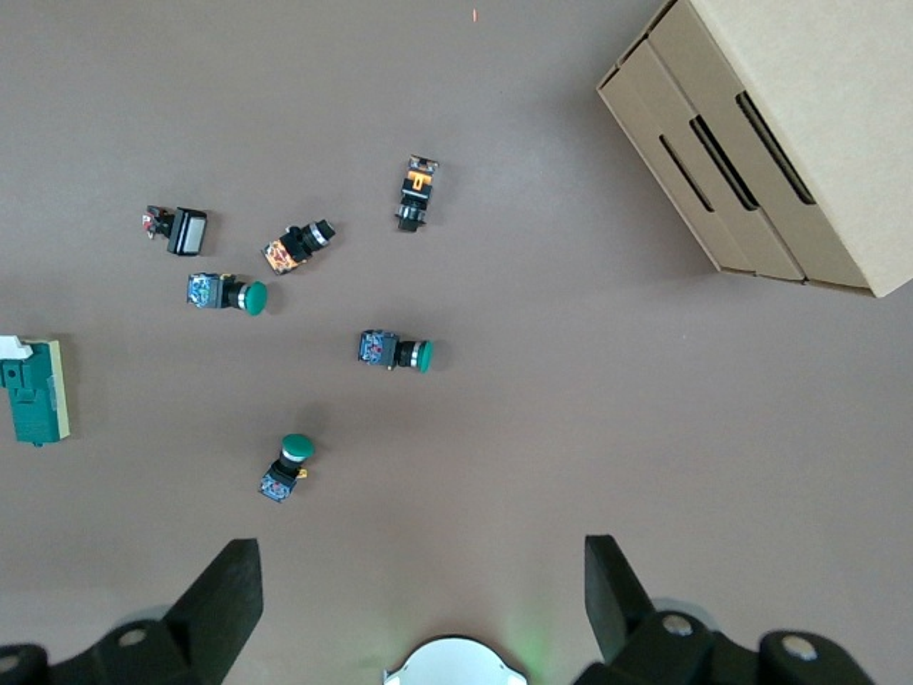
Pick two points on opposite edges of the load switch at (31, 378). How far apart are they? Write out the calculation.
Actual size ≈ 12.7 cm
Edges: (27, 340), (40, 446)
Apparent size = sqrt((40 - 27)^2 + (446 - 340)^2) = 107 px
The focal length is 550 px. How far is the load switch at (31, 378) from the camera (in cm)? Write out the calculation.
Depth = focal length * actual size / apparent size = 550 * 12.7 / 107 = 65.3 cm
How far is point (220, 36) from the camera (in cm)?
57.7
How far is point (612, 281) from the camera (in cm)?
61.8
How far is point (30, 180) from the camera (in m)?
0.61
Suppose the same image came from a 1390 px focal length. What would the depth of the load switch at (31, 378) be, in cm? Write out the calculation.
Depth = focal length * actual size / apparent size = 1390 * 12.7 / 107 = 165.0 cm
